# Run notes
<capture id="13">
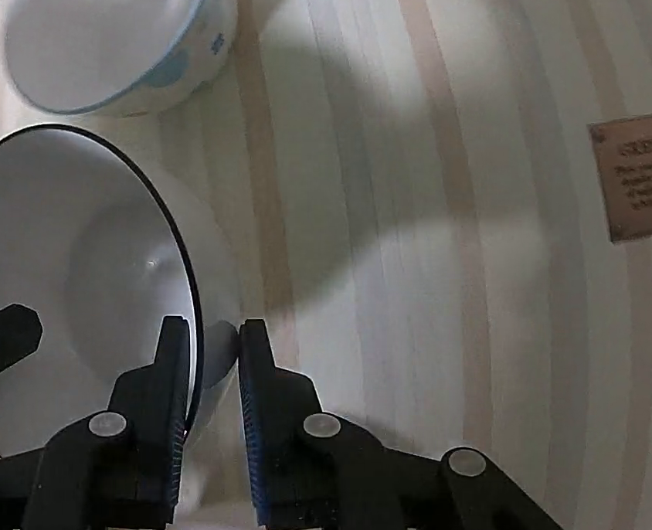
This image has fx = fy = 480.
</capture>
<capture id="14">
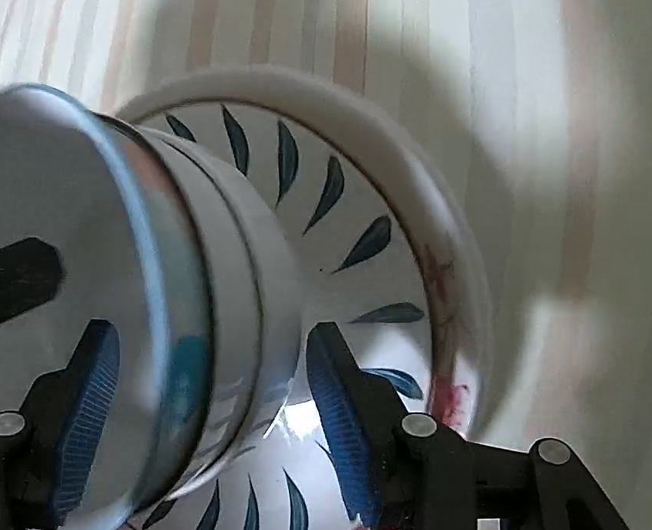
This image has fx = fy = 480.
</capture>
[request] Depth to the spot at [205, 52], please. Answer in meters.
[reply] approx. 0.210 m
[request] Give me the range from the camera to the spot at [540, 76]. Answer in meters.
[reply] approx. 0.154 m
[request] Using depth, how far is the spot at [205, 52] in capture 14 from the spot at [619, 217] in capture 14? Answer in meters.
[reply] approx. 0.196 m
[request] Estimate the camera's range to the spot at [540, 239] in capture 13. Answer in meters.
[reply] approx. 0.187 m
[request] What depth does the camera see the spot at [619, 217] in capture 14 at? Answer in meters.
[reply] approx. 0.145 m
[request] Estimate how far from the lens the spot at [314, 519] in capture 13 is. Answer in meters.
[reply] approx. 0.071 m
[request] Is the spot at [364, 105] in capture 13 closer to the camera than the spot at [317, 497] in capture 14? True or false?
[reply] false
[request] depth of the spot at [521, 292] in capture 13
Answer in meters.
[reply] approx. 0.190 m
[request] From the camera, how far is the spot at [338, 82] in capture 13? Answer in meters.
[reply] approx. 0.202 m
